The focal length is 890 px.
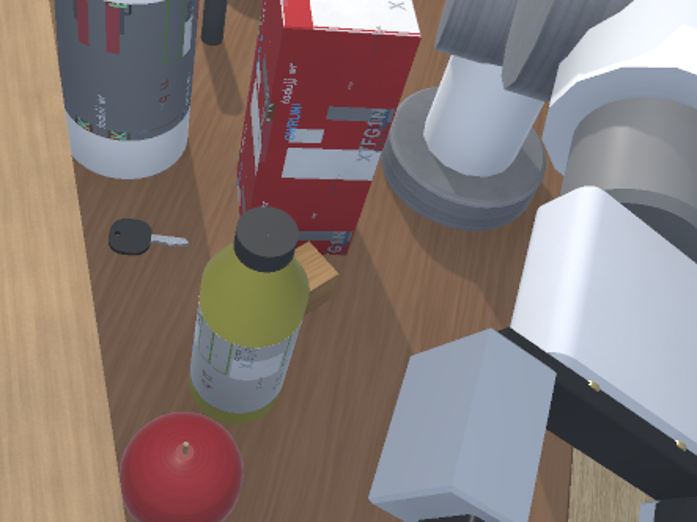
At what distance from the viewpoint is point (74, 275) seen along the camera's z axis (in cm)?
28.4

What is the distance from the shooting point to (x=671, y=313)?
0.258 meters

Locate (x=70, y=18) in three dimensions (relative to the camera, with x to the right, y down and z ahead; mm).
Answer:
(-164, -143, 515)

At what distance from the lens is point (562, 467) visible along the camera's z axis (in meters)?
0.559

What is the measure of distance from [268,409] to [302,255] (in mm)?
102

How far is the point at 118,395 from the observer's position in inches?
20.74

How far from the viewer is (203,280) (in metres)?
0.453

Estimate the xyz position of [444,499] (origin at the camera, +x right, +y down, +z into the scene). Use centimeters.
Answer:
(2.1, 5.2, 19.7)

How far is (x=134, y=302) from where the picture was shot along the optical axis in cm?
56.4

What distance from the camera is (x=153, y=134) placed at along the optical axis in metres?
0.590

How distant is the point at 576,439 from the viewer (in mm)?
249

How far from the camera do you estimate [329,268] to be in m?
0.572

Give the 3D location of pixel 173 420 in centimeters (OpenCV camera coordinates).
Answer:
(-9.1, 8.3, 46.7)

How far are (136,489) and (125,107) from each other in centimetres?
24.3
